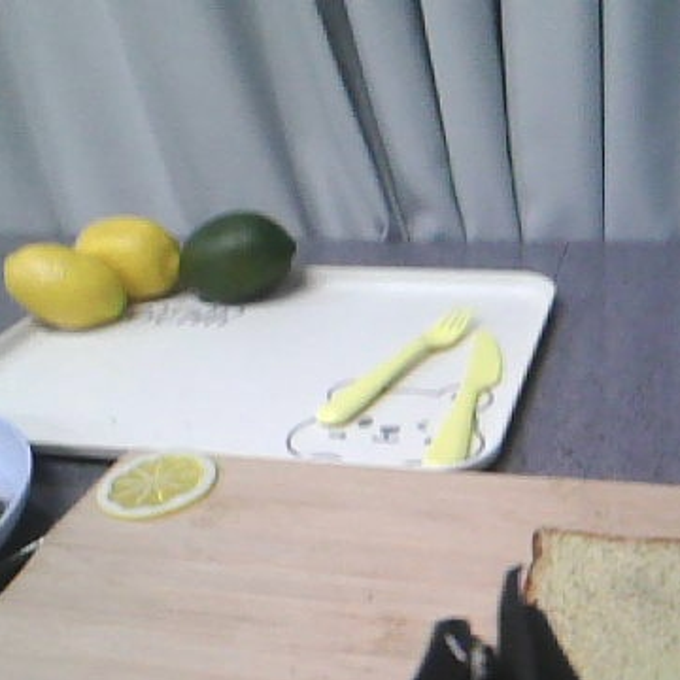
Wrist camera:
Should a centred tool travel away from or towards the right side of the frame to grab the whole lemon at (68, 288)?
Away from

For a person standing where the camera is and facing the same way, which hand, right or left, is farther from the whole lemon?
Right

